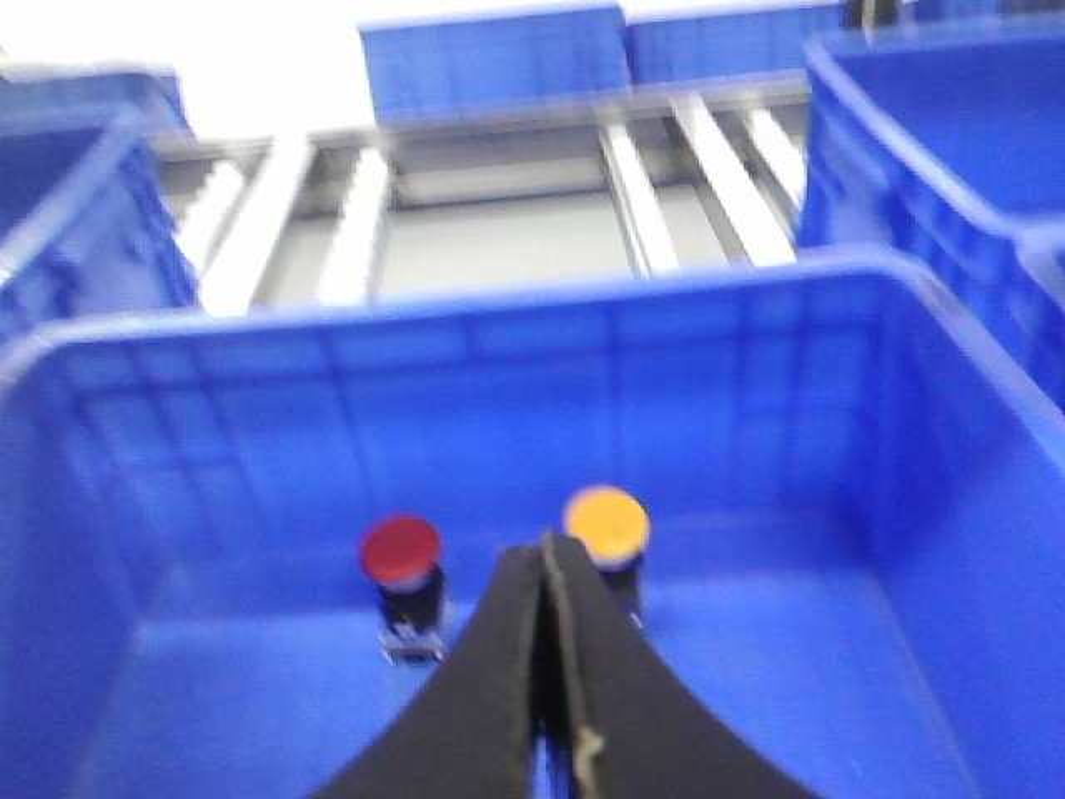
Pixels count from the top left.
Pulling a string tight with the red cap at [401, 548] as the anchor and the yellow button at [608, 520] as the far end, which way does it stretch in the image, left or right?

right

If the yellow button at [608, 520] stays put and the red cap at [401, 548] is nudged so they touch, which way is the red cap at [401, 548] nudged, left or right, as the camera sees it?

right

